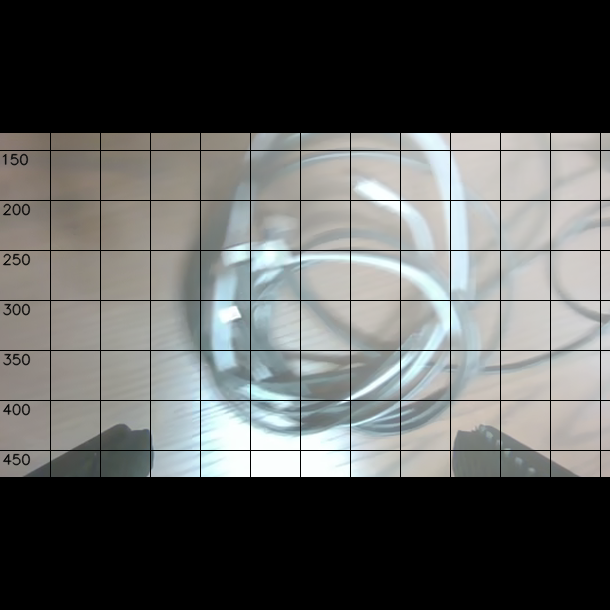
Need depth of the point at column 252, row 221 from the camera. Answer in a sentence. The distance between the lens and the point at column 252, row 221 is 17 cm.
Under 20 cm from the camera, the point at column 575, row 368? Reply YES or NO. NO
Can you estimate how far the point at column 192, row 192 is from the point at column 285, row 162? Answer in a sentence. The distance separating the point at column 285, row 162 and the point at column 192, row 192 is roughly 4 cm.
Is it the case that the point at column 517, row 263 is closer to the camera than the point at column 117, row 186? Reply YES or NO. NO
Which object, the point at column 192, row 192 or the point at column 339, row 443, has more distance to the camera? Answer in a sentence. When the point at column 192, row 192 and the point at column 339, row 443 are compared by camera distance, the farther is the point at column 339, row 443.
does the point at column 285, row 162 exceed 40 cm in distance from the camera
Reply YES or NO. NO
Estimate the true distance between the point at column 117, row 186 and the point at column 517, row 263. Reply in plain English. Straight-line distance, the point at column 117, row 186 to the point at column 517, row 263: 22 cm.
